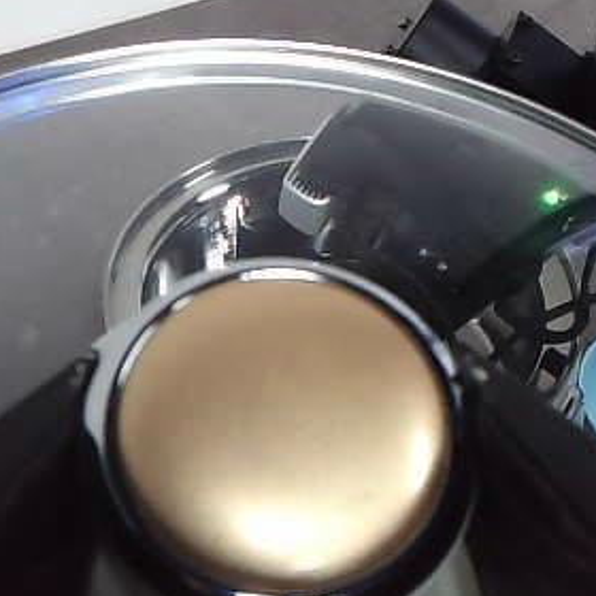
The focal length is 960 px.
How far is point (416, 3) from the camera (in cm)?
95.4
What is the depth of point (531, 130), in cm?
21.2
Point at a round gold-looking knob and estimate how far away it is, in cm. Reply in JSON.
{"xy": [284, 416], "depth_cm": 10.1}
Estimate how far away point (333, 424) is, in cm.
10.1
